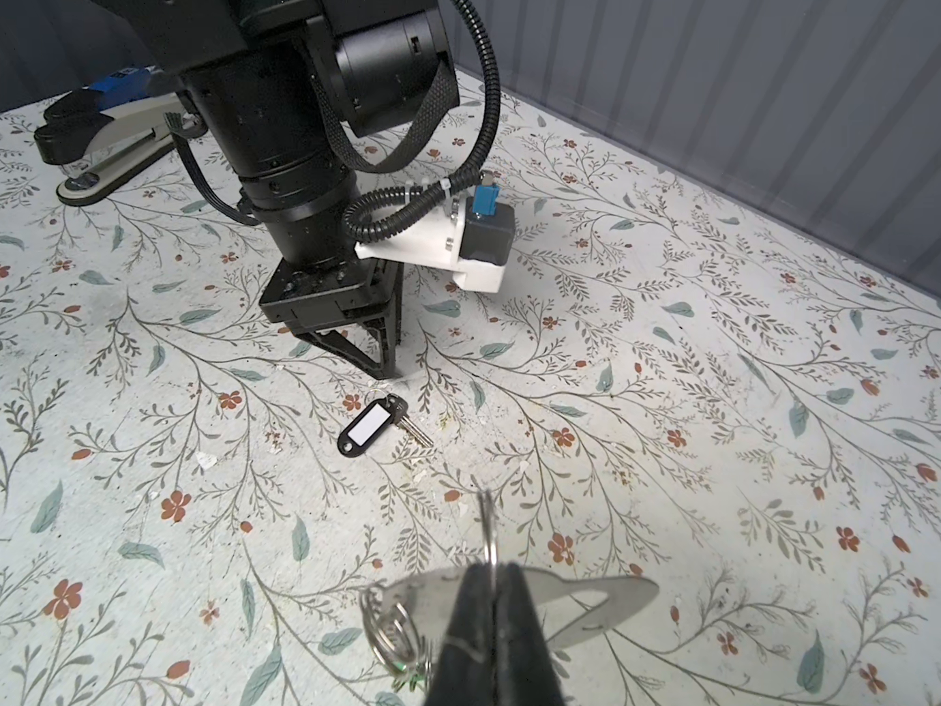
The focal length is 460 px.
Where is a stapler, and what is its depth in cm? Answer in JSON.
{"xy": [103, 135], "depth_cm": 44.9}
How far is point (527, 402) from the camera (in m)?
0.367
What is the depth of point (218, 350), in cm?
36.6
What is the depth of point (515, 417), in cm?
35.8
